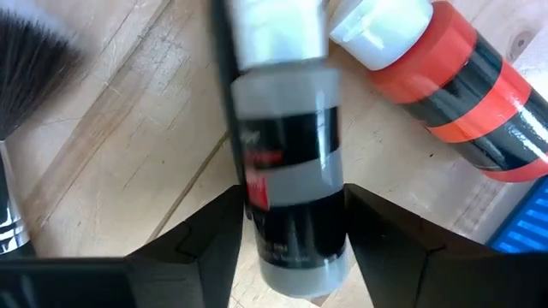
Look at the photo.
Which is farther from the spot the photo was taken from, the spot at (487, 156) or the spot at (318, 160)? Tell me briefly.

The spot at (487, 156), I'd say.

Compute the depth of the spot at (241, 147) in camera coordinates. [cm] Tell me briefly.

The camera is 9.1 cm from the spot at (241, 147).

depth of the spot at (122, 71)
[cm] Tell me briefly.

Somewhere near 9.7 cm.

